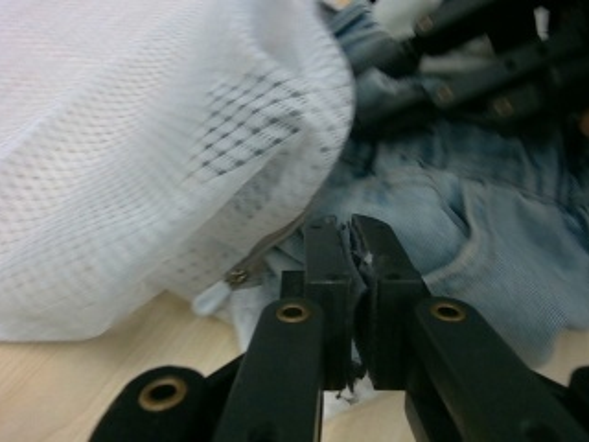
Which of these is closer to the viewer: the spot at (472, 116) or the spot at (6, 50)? the spot at (472, 116)
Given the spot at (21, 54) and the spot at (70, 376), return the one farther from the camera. the spot at (21, 54)
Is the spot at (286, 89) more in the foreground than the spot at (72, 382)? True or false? true
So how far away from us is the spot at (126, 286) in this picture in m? 0.161 m
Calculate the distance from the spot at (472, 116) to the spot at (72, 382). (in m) 0.205 m
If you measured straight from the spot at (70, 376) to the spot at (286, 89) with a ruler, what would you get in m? 0.155 m
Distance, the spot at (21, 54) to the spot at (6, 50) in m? 0.009 m
